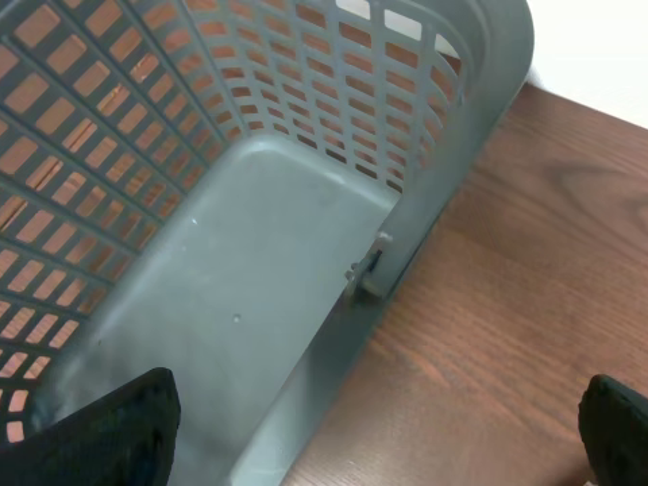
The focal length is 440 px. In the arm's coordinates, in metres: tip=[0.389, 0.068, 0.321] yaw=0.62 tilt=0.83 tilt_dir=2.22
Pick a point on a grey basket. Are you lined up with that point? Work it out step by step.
Grey basket: pixel (254, 128)
Spot straight below the gripper: (393, 410)
Offset right in the image ≈ -0.145 m
Offset up in the image ≈ 0.273 m
Image right, in the arm's axes = (cos(yaw), sin(yaw)) = (cos(0.62), sin(0.62)) = (0.814, 0.581)
Image up, in the arm's axes = (-sin(yaw), cos(yaw)) = (-0.581, 0.814)
Move = offset right × image right + offset up × image up = -0.145 × (0.814, 0.581) + 0.273 × (-0.581, 0.814) = (-0.277, 0.138) m
Goal = tip + move = (0.389, 0.068) + (-0.277, 0.138) = (0.112, 0.206) m
Length of the move = √((-0.277)² + 0.138²) = 0.309 m
Lined up (within 0.02 m)? 0.309 ≥ 0.02, so no
